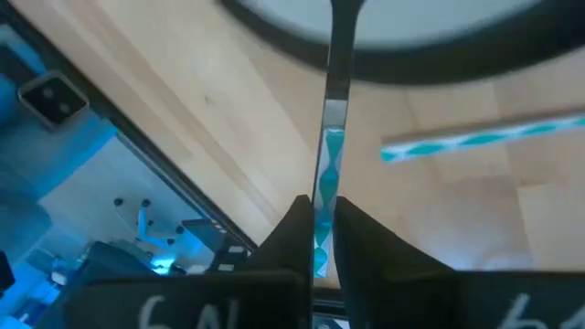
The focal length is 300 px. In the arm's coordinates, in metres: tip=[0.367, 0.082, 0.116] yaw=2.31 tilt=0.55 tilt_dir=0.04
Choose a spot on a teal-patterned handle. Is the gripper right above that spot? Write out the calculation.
Teal-patterned handle: at (427, 145)
Going straight down, the gripper lands at: (376, 76)
Gap right in the image ≈ 0.046 m
Gap up in the image ≈ -0.054 m
Image right, in the arm's axes = (cos(yaw), sin(yaw)) = (cos(2.31), sin(2.31)) = (-0.674, 0.739)
Image up, in the arm's axes = (-sin(yaw), cos(yaw)) = (-0.739, -0.674)
Move = gap right × image right + gap up × image up = 0.046 × (-0.674, 0.739) + (-0.054) × (-0.739, -0.674) = (0.009, 0.070) m
Target = tip + move = (0.367, 0.082) + (0.009, 0.070) = (0.376, 0.152) m
Length of the move = √(0.009² + 0.070²) = 0.071 m
Lined up (within 0.02 m)? 0.071 ≥ 0.02, so no
